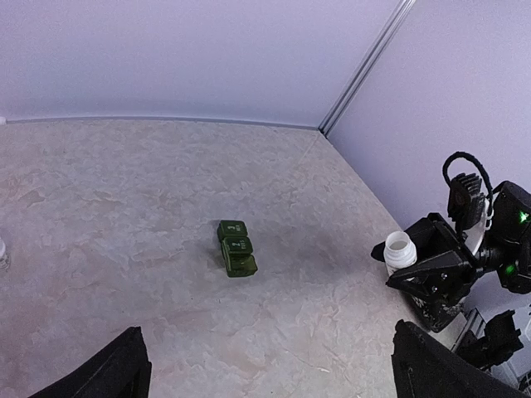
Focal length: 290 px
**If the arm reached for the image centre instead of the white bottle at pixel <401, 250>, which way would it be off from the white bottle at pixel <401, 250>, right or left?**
left

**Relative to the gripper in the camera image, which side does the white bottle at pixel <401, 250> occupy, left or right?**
right

